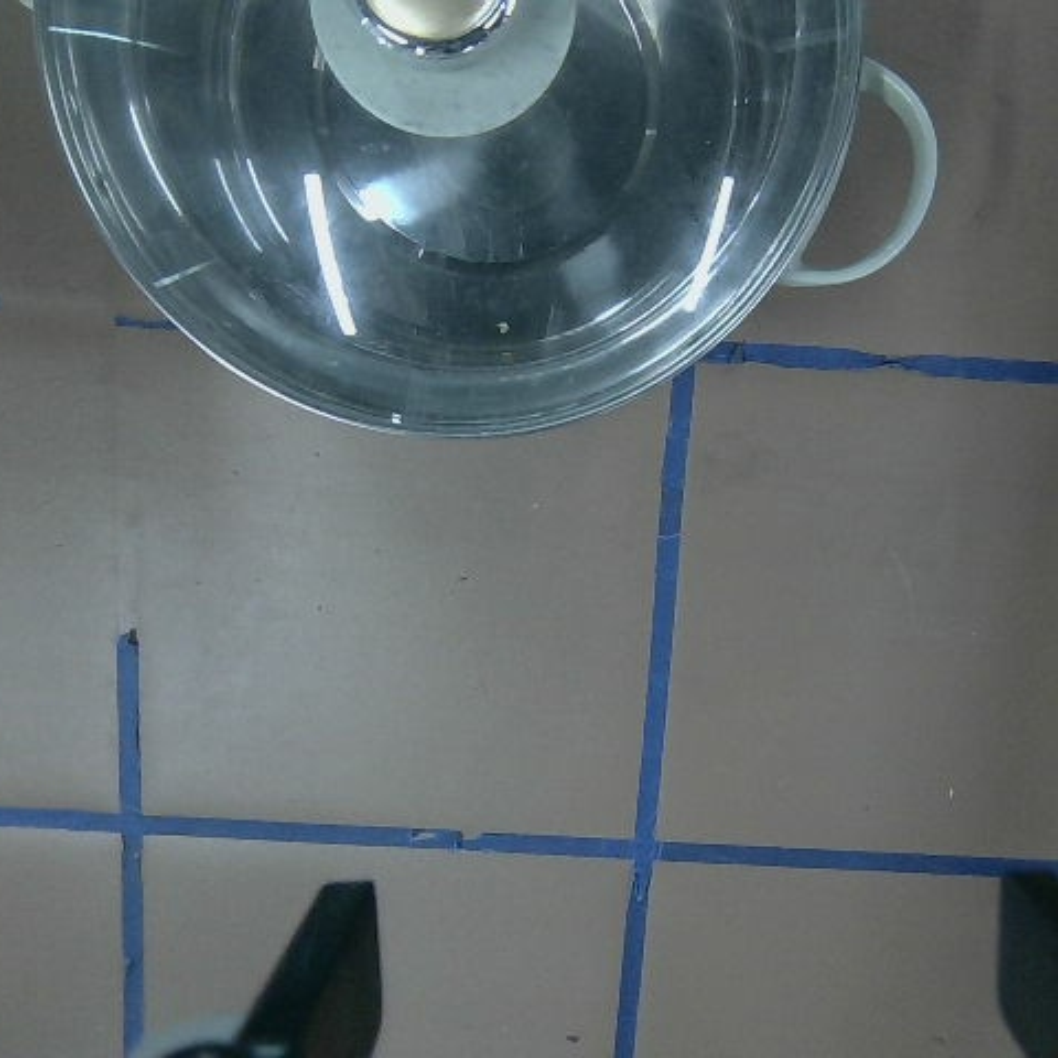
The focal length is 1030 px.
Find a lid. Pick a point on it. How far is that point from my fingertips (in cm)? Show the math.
Where the fingertips would meet: at (681, 898), depth: about 16.0 cm
Lid: at (433, 214), depth: about 41.5 cm
Forward = object depth - fingertip depth = 41.5 - 16.0 = 25.5 cm
Right of the fingertips: about -8.2 cm
Down from the fingertips: about -18.5 cm
Straight-line distance = sqrt(forward^2 + right^2 + down^2) = sqrt(25.5^2 + (-8.2)^2 + (-18.5)^2) = 32.6 cm
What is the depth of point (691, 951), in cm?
50.8
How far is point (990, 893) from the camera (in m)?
0.505
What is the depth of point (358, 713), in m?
0.482
